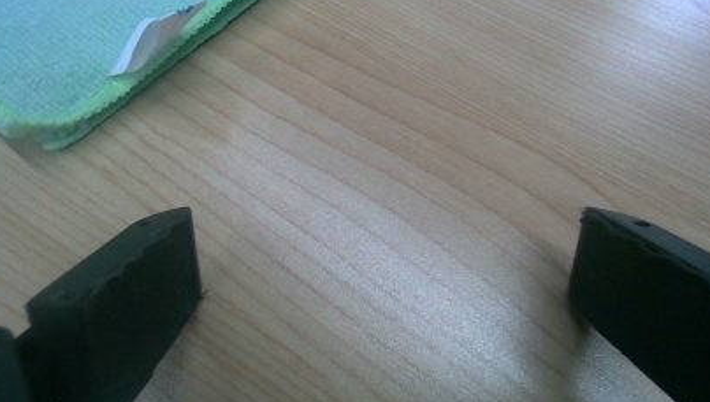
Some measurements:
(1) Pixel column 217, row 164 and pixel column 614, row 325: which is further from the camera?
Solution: Given pixel column 217, row 164 and pixel column 614, row 325, the farther one from the lens is pixel column 217, row 164.
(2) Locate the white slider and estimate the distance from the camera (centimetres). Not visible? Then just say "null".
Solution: null
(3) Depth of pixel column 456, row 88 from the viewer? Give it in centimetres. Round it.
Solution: In camera coordinates, pixel column 456, row 88 has a depth of 13 cm.
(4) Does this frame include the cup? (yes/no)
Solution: no
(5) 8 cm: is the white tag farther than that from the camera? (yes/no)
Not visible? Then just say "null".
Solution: yes
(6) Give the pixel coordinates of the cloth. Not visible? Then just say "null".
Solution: column 57, row 48
